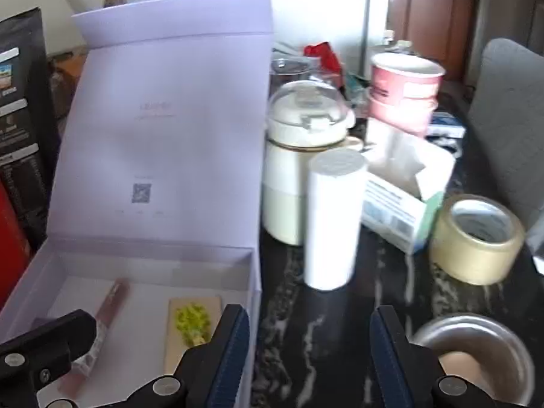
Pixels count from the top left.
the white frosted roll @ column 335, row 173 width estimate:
5 centimetres
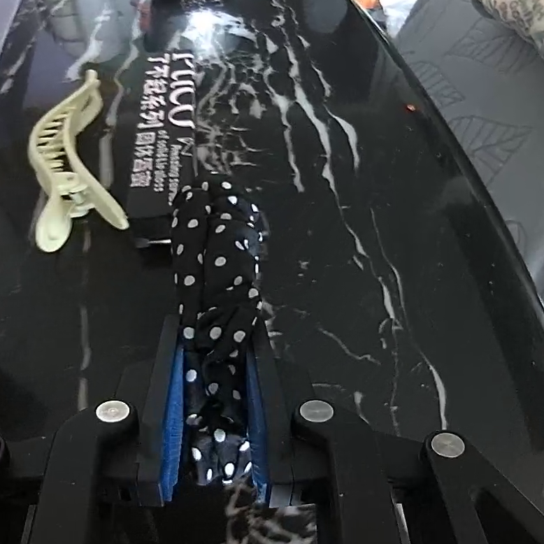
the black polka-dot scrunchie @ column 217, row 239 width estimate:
2 centimetres
